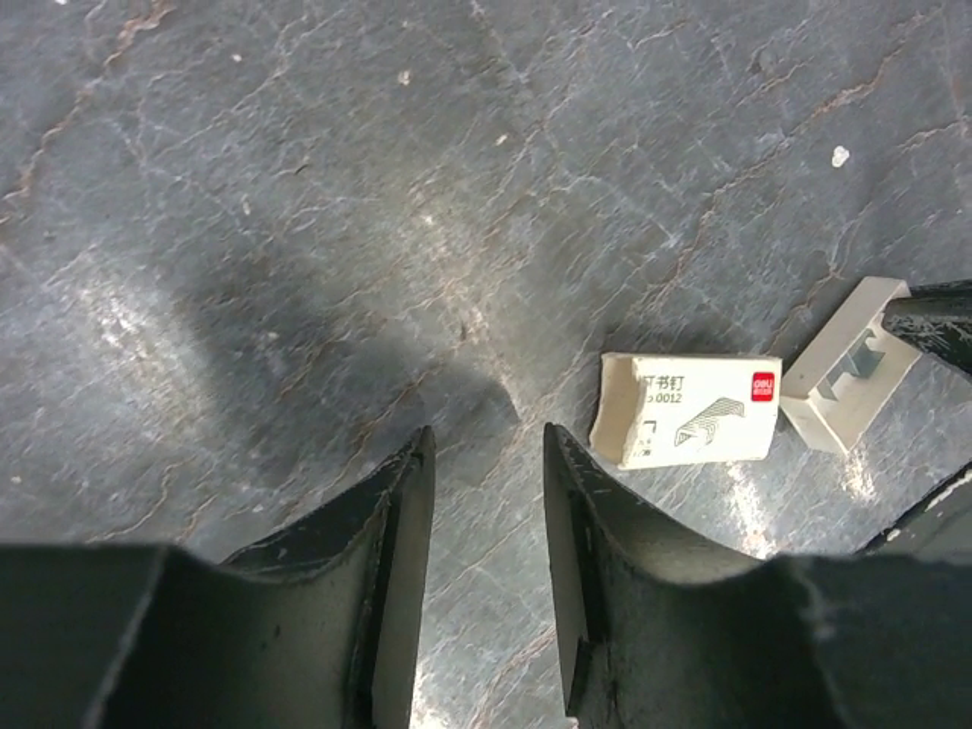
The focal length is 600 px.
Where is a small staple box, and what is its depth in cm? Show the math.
Position in the image: (673, 410)
Edges: (684, 463), (686, 355)
Span in the image = √((686 − 684)² + (463 − 355)²) = 108 px
Actual span ≈ 3.0 cm
Distance from the camera = focal length × actual span ÷ span in the image = 600 × 3.0 ÷ 108 = 16.7 cm
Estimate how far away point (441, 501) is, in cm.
15.8
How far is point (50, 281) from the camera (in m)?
0.115
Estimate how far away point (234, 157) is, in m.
0.122
